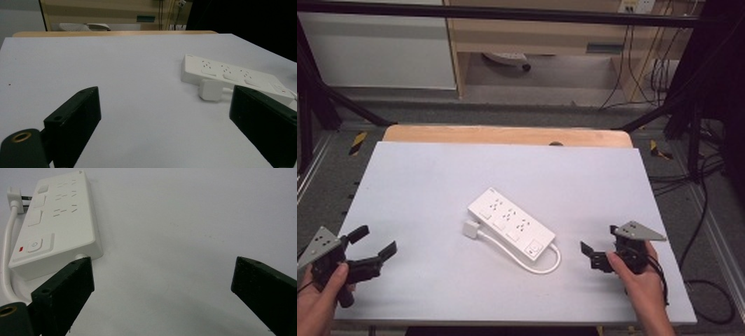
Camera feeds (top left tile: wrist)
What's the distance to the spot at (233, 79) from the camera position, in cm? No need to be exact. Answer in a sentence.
From where the picture was taken, the spot at (233, 79) is about 30 centimeters away.
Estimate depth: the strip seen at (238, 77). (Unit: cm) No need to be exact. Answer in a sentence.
Measured from the camera, the strip seen at (238, 77) is 31 centimeters away.
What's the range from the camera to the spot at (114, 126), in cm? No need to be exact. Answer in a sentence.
The spot at (114, 126) has a depth from the camera of 20 centimeters.
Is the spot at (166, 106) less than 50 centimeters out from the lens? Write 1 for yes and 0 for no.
1
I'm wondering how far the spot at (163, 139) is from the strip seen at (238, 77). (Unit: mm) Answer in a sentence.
The strip seen at (238, 77) and the spot at (163, 139) sit about 221 millimeters from each other.
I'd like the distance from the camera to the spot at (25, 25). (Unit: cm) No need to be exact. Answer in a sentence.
Looking through the camera, the spot at (25, 25) is about 111 centimeters away.
